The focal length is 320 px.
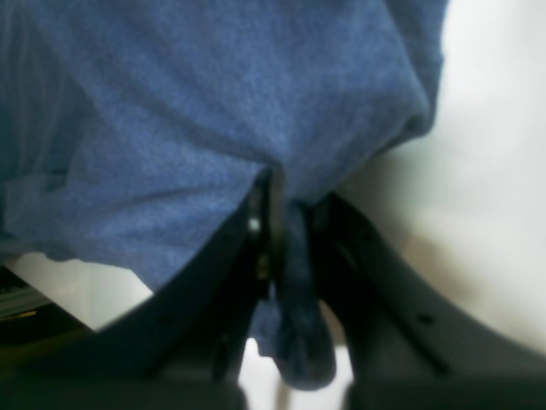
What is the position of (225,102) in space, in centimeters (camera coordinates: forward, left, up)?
(13.0, 1.9, 4.2)

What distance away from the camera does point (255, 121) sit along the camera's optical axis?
0.399ft

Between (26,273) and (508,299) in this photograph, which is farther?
(26,273)

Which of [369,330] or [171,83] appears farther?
[171,83]

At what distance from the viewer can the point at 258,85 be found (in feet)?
0.395

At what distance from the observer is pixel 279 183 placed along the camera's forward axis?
0.103 metres

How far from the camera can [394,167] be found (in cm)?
10.9

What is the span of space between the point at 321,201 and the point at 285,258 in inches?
0.81

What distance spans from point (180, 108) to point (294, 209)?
0.274 feet

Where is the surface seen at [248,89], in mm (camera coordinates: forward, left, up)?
(122, 9, 44)

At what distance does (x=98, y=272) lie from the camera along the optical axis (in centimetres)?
27.2

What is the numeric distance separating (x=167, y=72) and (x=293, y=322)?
123 mm

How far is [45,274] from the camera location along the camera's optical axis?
0.367m

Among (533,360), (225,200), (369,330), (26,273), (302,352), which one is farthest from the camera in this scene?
(26,273)

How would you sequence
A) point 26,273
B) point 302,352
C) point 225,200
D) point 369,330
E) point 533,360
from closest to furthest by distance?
1. point 533,360
2. point 369,330
3. point 302,352
4. point 225,200
5. point 26,273

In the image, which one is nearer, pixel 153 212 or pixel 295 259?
pixel 295 259

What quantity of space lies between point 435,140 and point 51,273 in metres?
0.395

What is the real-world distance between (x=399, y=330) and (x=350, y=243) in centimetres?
2.7

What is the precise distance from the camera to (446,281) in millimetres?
102

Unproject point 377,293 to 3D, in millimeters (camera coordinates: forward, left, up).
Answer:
(62, -21, -18)

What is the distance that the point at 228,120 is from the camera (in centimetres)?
13.2

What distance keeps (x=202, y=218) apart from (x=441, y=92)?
0.107 m

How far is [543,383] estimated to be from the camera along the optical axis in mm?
35
